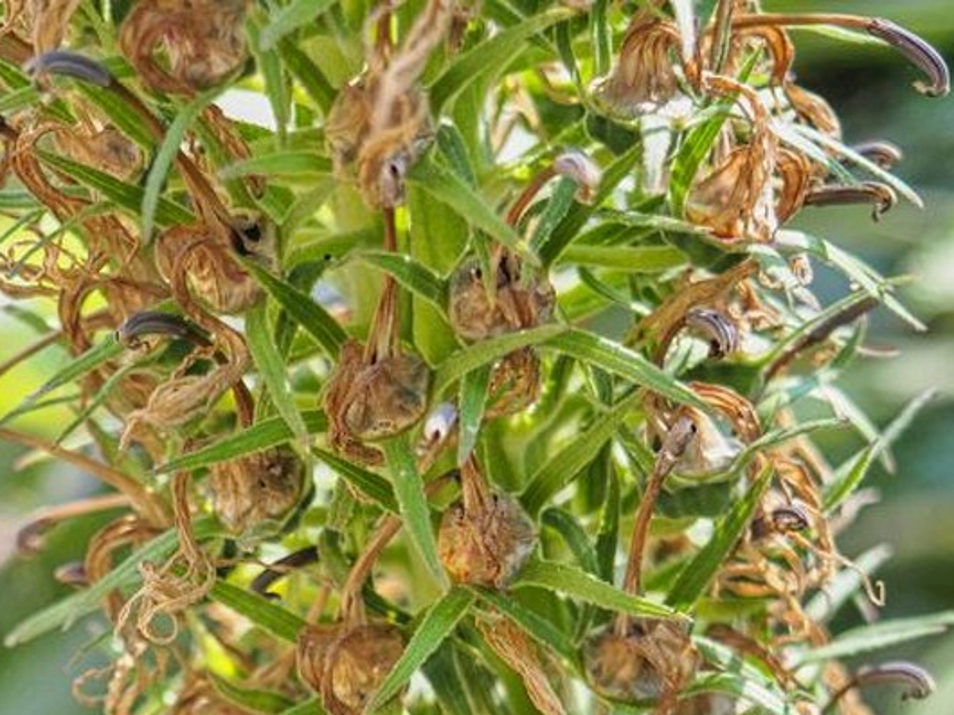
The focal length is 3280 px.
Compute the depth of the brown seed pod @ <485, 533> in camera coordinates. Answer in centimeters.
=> 36.3 cm.
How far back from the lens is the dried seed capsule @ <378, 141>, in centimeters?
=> 33.8 cm.
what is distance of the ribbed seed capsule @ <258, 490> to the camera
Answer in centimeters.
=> 37.3 cm.
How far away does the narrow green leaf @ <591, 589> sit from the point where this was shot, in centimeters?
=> 35.8 cm.
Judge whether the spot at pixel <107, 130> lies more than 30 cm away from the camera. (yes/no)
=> Yes.
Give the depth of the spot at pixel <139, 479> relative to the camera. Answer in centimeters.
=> 39.8 cm.
